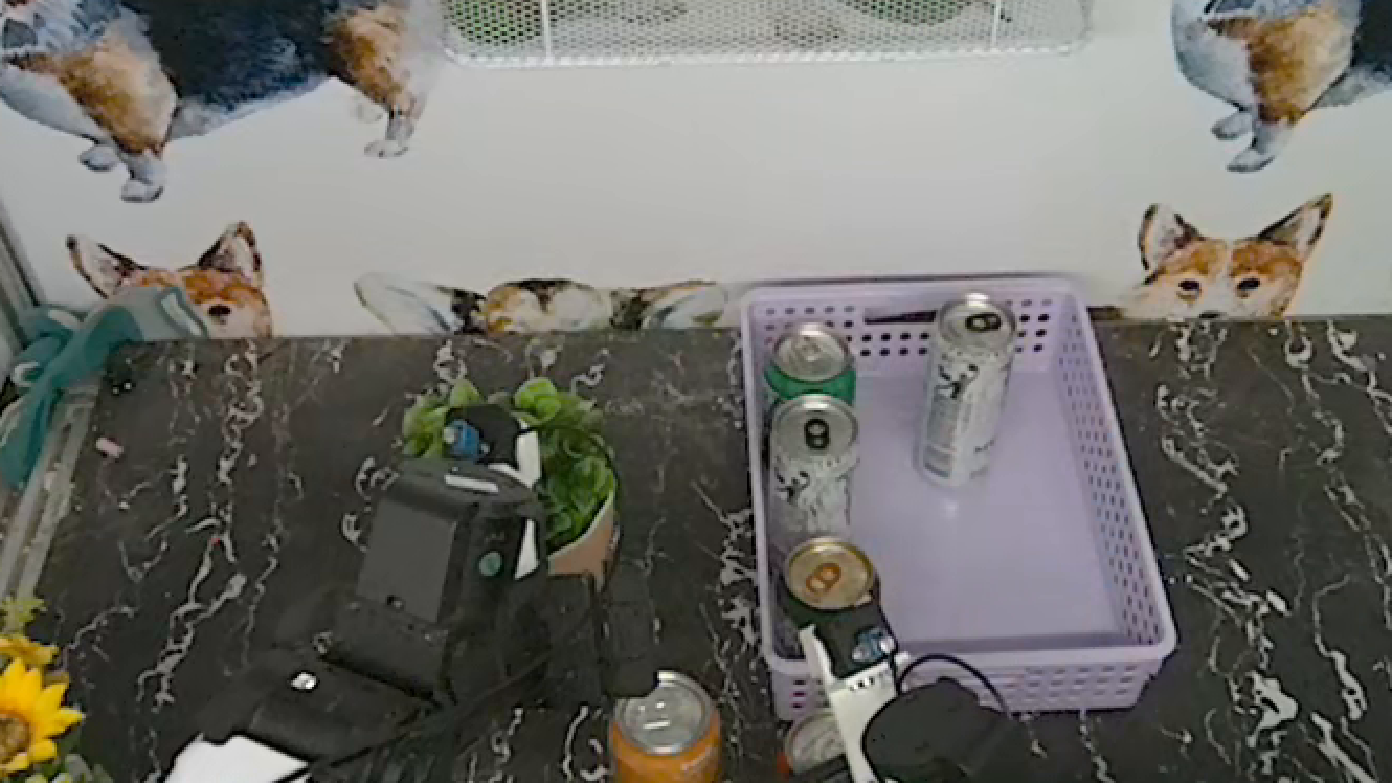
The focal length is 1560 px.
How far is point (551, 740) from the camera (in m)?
1.01
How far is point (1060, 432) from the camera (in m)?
1.17
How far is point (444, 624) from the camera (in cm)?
63.5
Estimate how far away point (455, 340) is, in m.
1.25
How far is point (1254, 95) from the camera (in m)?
1.13
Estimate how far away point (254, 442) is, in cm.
118.2
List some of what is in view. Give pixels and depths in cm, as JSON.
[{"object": "green soda can", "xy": [809, 356], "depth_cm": 107.4}]
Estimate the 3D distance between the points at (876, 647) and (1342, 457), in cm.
56.7
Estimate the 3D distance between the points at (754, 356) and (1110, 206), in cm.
31.5
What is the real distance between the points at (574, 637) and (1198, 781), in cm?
46.0
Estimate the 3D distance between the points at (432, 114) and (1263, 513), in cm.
66.5
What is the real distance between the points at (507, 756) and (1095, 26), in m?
0.59
